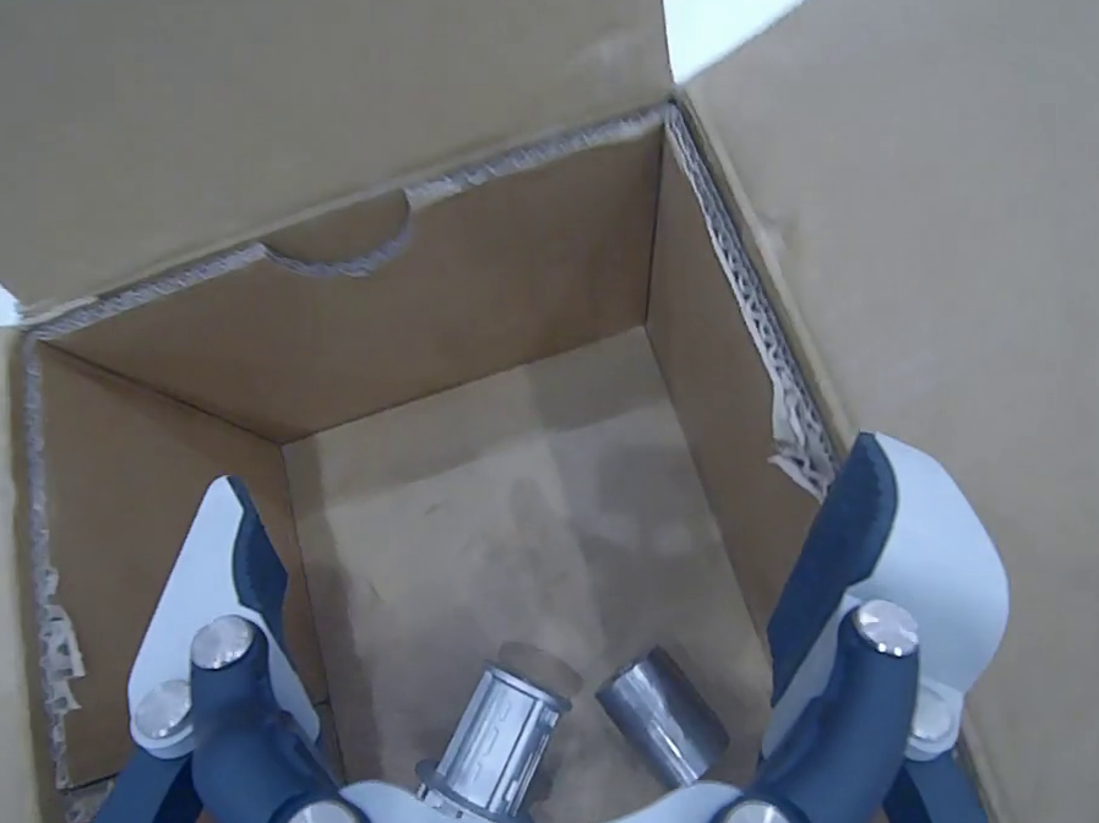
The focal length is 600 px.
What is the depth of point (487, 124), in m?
0.178
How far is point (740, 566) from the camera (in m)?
0.269
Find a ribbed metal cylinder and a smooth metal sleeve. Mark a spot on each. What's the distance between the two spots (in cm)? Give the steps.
Ribbed metal cylinder: pixel (504, 740), depth ≈ 23.8 cm
Smooth metal sleeve: pixel (658, 719), depth ≈ 24.9 cm
Difference across the image ≈ 6.3 cm
Depth difference = 24.9 - 23.8 = 1.1 cm
Straight-line distance = sqrt(difference across the image^2 + depth difference^2) = sqrt(6.3^2 + 1.1^2) = 6.4 cm
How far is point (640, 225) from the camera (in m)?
0.237
